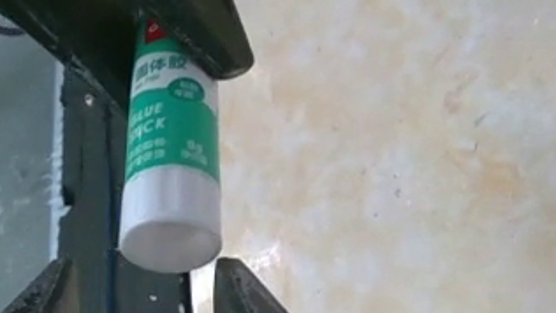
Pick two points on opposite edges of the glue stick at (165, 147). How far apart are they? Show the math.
Real span ≈ 1.8 cm
Opposite edges: (127, 147), (217, 147)
Span in pixels = 217 - 127 = 90 px
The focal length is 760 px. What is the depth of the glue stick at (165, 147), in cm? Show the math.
Distance = focal length · real span / span in pixels = 760 · 1.8 / 90 = 15.2 cm
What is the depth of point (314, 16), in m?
0.407
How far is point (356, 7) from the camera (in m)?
0.386
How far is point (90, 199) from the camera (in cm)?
51.1
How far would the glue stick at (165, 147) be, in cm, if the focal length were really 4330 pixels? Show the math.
Distance = focal length · real span / span in pixels = 4330 · 1.8 / 90 = 86.6 cm
